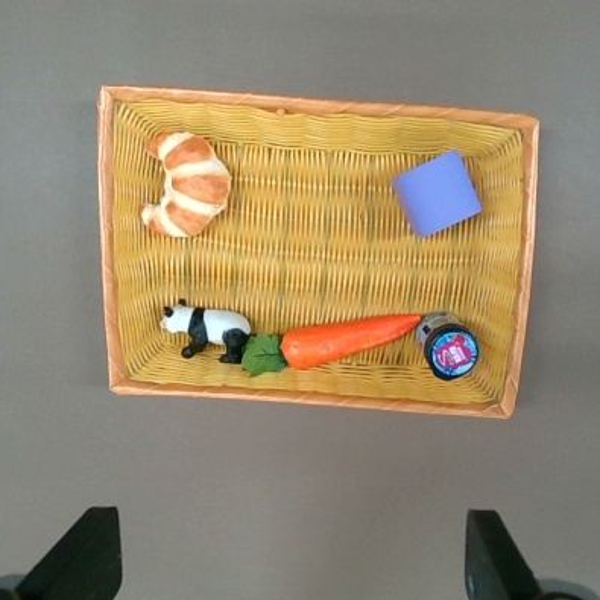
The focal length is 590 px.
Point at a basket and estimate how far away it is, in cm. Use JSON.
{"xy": [313, 243], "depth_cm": 60.4}
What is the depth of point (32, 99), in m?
0.581
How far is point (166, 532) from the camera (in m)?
0.666
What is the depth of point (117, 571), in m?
0.149
